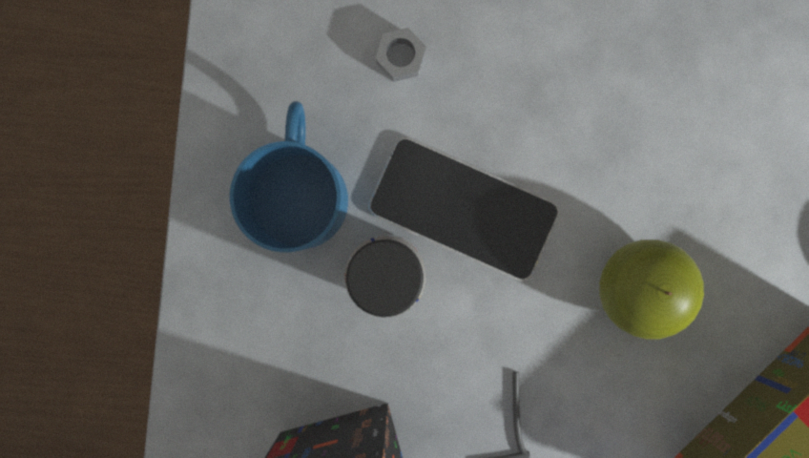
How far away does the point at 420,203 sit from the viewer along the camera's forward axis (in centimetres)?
66.5

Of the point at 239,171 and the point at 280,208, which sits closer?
the point at 239,171

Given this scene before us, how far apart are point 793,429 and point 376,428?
321 mm

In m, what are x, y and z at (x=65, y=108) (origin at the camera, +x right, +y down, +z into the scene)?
(-0.682, -0.243, 1.543)

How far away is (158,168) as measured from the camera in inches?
60.76

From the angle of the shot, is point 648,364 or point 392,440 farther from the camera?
point 648,364

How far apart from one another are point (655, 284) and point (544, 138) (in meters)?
0.16

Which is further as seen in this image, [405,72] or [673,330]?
[405,72]

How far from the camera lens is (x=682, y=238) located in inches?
26.50

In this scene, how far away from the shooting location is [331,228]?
59.8cm

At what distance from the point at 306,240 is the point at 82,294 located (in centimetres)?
104.6

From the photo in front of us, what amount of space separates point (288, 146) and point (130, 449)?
1.17m

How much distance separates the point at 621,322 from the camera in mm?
619

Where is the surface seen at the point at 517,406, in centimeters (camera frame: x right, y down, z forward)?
(9.8, 15.5, 66.7)

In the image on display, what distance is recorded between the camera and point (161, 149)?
1.54m

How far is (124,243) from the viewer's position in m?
1.54

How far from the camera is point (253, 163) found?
614 millimetres
